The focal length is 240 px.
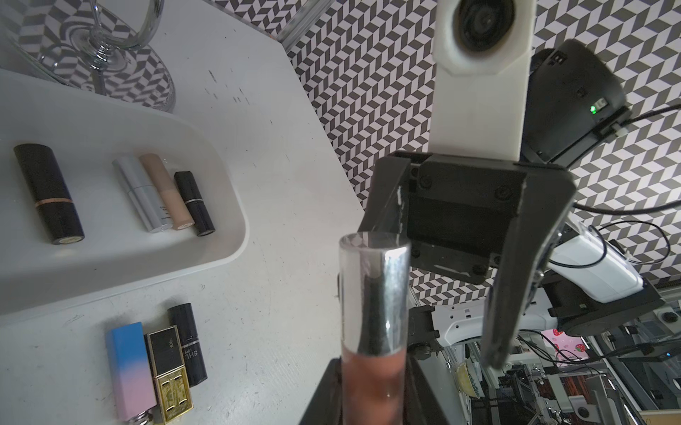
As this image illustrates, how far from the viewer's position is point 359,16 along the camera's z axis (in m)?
0.62

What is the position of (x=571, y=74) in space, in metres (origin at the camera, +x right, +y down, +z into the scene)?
(0.130, -0.091, 0.148)

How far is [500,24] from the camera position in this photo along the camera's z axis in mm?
94

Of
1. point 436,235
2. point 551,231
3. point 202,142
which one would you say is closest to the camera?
point 551,231

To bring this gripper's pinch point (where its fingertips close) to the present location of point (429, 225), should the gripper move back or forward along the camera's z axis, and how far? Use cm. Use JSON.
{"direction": "forward", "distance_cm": 5.5}

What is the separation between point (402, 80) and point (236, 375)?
68.6 centimetres

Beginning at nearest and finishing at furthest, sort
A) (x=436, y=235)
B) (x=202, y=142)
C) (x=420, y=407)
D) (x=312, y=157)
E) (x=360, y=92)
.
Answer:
(x=420, y=407), (x=436, y=235), (x=202, y=142), (x=312, y=157), (x=360, y=92)

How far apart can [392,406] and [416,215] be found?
100 millimetres

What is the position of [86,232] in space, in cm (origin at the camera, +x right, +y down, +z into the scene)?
(-26.0, 0.3, 22.5)

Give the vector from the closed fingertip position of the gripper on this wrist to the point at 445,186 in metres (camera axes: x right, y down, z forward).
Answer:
(0.046, -0.072, 0.034)

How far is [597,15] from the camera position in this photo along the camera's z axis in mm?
477

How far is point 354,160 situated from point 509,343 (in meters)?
0.70

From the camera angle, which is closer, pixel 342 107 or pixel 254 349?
pixel 254 349

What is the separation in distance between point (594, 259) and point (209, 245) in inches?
18.59

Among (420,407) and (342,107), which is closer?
(420,407)

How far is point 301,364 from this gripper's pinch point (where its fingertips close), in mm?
322

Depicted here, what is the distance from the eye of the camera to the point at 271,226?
0.42 meters

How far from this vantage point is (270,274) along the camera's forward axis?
38.0 centimetres

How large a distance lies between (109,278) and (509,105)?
1.129ft

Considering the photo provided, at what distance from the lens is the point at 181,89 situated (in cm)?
36.9

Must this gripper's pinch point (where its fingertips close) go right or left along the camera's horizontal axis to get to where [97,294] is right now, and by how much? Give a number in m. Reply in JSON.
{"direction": "left", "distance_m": 0.196}

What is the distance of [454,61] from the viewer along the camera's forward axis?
10.7cm

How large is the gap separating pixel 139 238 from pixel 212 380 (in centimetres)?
16.5

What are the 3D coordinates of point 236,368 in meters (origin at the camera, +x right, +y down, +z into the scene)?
(-0.152, 0.160, 0.290)

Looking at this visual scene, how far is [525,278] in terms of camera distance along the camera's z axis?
0.294ft

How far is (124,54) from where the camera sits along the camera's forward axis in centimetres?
29.4

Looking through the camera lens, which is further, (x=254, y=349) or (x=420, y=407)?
(x=254, y=349)
